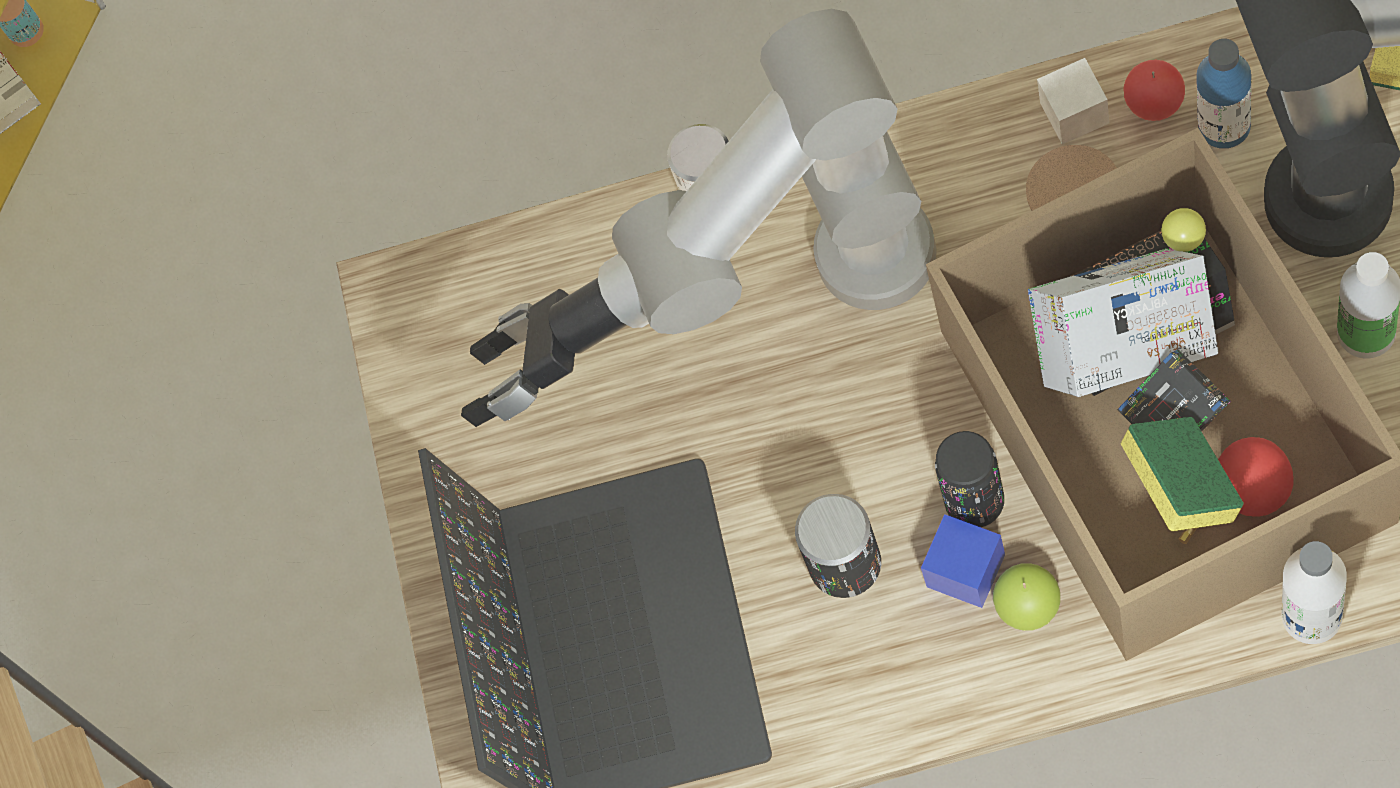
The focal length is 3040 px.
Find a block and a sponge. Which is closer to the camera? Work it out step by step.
Block: pixel (1073, 101), depth ≈ 315.2 cm
Sponge: pixel (1181, 473), depth ≈ 285.8 cm
Depths: 285.8 < 315.2
Answer: sponge
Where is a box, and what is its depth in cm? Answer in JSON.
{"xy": [1175, 394], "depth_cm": 293.0}
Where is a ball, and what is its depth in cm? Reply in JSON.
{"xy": [1183, 230], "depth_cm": 296.4}
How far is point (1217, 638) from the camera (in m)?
2.97
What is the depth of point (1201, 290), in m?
2.95
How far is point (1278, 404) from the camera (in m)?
3.05
